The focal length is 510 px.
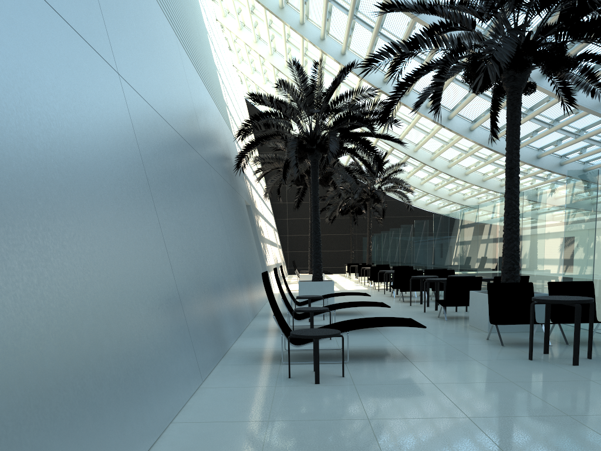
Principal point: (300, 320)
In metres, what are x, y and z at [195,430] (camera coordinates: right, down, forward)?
(-0.83, 0.86, 4.01)

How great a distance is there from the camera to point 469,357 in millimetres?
6603

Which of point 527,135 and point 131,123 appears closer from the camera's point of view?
point 131,123

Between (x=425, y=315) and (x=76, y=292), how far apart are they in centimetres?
928

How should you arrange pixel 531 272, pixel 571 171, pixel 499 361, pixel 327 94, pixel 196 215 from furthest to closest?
pixel 327 94
pixel 531 272
pixel 571 171
pixel 196 215
pixel 499 361

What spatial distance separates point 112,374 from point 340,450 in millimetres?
1602

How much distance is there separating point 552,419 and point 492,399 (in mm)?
653

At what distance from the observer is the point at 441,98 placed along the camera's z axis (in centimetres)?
776

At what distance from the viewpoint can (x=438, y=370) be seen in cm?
590

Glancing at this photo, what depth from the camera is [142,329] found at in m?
4.06

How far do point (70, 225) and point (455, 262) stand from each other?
1443cm

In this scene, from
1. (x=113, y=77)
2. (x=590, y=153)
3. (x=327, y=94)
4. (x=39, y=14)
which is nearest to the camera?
(x=39, y=14)

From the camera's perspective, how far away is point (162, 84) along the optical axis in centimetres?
733

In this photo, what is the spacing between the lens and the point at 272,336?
8702 millimetres

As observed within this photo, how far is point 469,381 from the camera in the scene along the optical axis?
5386 mm

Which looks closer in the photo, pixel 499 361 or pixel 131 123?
pixel 131 123

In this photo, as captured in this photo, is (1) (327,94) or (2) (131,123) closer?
(2) (131,123)

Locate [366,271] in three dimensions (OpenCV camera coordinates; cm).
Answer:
(339, -253, 2630)

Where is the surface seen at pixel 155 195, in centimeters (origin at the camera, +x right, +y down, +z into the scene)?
(-155, -134, 548)

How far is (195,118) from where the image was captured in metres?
9.77

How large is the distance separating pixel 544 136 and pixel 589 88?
334 inches

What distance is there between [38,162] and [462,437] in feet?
11.0

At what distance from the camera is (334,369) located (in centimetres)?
611
